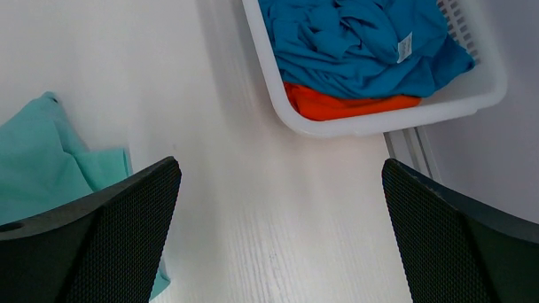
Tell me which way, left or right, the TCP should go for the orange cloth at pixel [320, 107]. right
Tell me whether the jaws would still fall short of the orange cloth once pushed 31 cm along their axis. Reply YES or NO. NO.
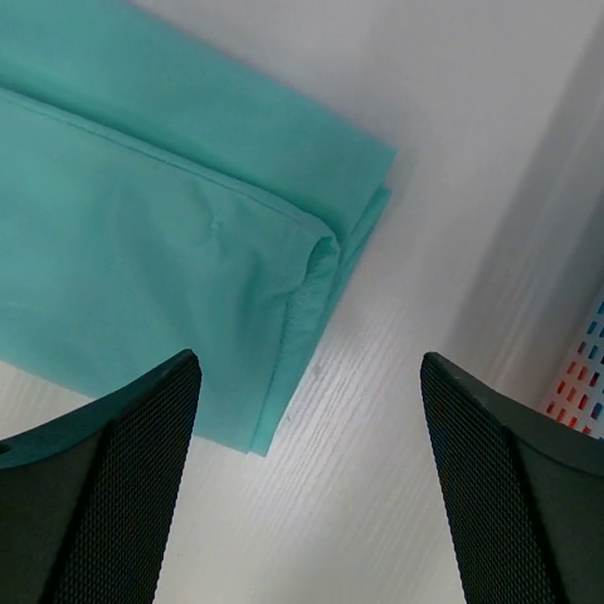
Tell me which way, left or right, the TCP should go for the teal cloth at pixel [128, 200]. left
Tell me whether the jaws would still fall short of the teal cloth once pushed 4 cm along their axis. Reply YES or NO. YES.
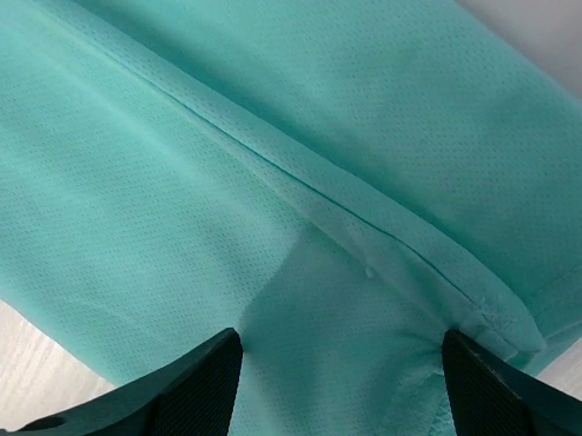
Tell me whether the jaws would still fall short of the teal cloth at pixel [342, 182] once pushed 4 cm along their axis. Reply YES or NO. NO.
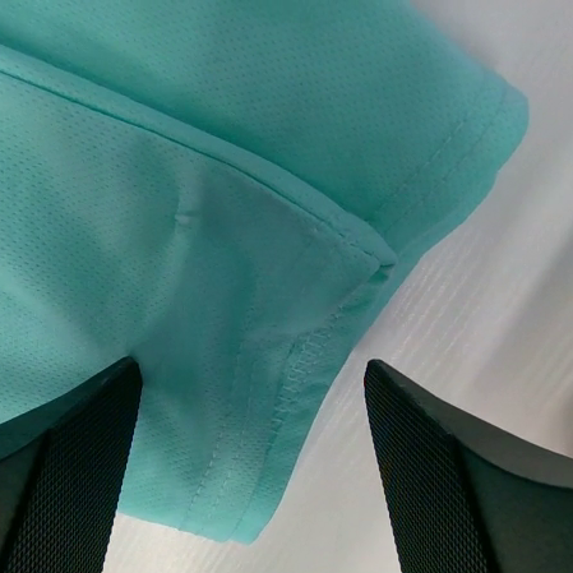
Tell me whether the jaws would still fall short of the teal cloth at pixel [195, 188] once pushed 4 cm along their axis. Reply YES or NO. NO.
